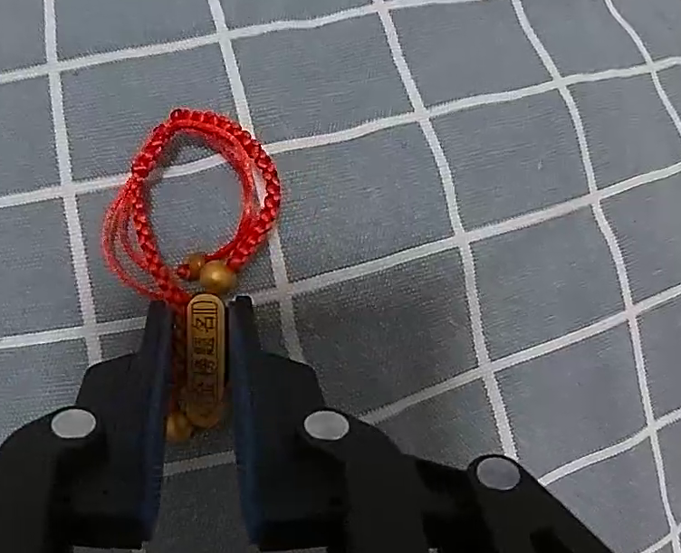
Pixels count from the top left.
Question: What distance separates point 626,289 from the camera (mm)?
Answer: 154

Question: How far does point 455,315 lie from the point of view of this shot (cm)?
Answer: 14.4

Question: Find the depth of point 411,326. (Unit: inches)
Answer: 5.6

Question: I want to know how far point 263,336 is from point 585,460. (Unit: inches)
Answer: 3.9

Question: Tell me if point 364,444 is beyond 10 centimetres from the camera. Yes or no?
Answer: No

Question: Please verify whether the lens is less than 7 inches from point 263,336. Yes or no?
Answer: Yes

